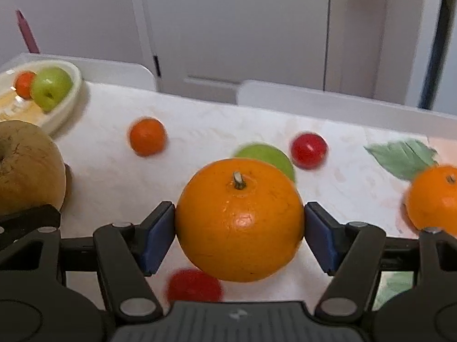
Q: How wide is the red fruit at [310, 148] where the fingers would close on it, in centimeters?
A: 3.1 cm
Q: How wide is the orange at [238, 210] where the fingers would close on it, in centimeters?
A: 4.9 cm
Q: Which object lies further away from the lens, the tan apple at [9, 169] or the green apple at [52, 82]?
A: The green apple
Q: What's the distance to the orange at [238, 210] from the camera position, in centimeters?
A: 11.8 cm
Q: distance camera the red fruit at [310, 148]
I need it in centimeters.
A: 28.3 cm
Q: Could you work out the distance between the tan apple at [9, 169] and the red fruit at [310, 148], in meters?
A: 0.224 m
